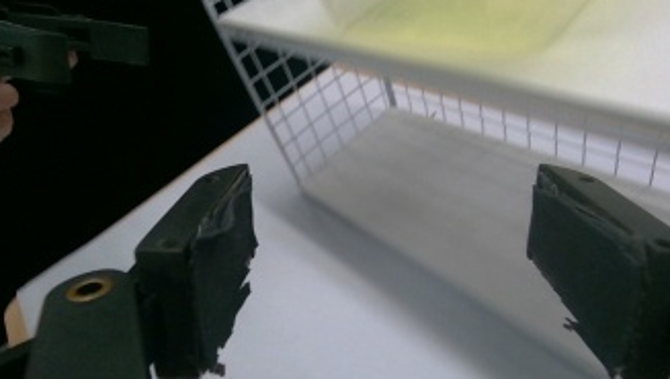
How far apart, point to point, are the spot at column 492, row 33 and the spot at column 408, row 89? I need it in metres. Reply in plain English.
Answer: 0.37 m or so.
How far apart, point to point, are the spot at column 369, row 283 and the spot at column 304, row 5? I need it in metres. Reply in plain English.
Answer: 0.23 m or so.
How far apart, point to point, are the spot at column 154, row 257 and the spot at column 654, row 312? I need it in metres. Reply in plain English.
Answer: 0.08 m or so.
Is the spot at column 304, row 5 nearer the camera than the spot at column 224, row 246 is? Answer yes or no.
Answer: No
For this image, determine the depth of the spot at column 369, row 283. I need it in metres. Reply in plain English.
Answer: Close to 0.38 m.
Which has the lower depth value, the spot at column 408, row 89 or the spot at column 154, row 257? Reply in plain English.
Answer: That would be the spot at column 154, row 257.
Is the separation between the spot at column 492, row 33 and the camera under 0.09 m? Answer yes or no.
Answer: No
